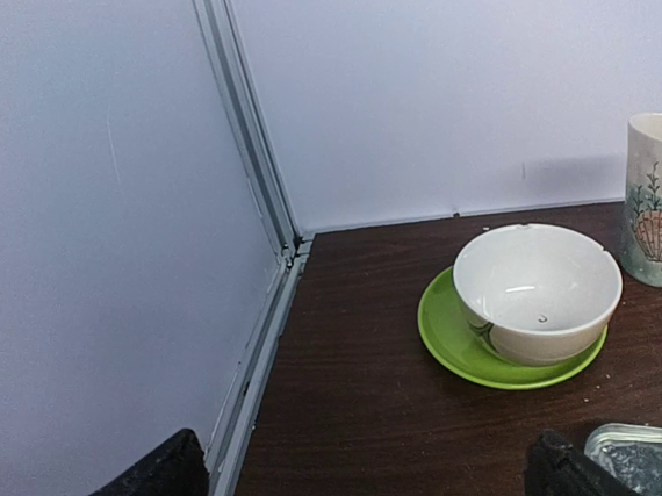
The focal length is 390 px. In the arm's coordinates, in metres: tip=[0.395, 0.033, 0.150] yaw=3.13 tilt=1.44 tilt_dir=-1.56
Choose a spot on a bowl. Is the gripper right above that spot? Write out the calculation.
Bowl: at (539, 287)
Spot straight below the gripper: below the image
Gap right in the image ≈ 0.122 m
Gap up in the image ≈ 0.183 m
Image right, in the arm's axes = (cos(yaw), sin(yaw)) = (cos(3.13), sin(3.13)) = (-1.000, 0.012)
Image up, in the arm's axes = (-sin(yaw), cos(yaw)) = (-0.012, -1.000)
Move = gap right * image right + gap up * image up = 0.122 * (-1.000, 0.012) + 0.183 * (-0.012, -1.000) = (-0.124, -0.182) m
New position = tip + move = (0.395, 0.033) + (-0.124, -0.182) = (0.271, -0.149) m
Length of the move = sqrt((-0.124)^2 + (-0.182)^2) = 0.220 m
Lined up (within 0.02 m)? 0.220 >= 0.02, so no
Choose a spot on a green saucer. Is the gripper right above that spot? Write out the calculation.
Green saucer: at (448, 337)
Spot straight below the gripper: below the image
Gap right in the image ≈ 0.042 m
Gap up in the image ≈ 0.160 m
Image right, in the arm's axes = (cos(yaw), sin(yaw)) = (cos(3.13), sin(3.13)) = (-1.000, 0.012)
Image up, in the arm's axes = (-sin(yaw), cos(yaw)) = (-0.012, -1.000)
Move = gap right * image right + gap up * image up = 0.042 * (-1.000, 0.012) + 0.160 * (-0.012, -1.000) = (-0.044, -0.159) m
New position = tip + move = (0.395, 0.033) + (-0.044, -0.159) = (0.351, -0.126) m
Length of the move = sqrt((-0.044)^2 + (-0.159)^2) = 0.165 m
Lined up (within 0.02 m)? 0.165 >= 0.02, so no
